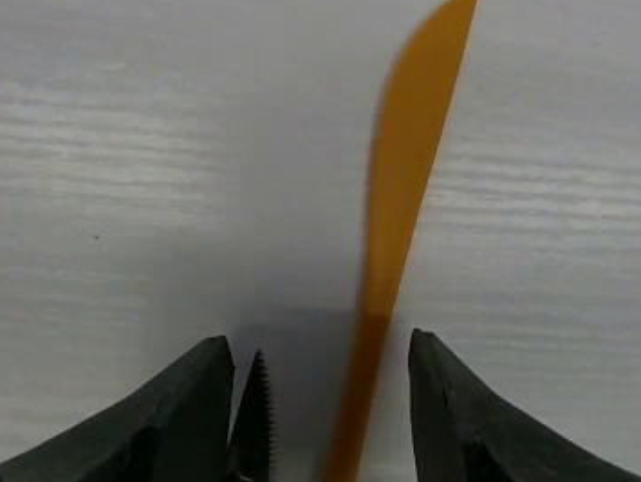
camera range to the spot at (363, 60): 15.2 cm
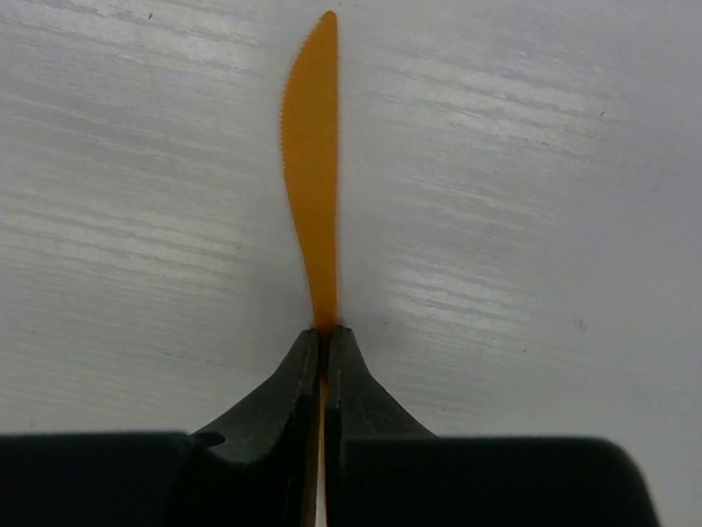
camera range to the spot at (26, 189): 12.7 cm
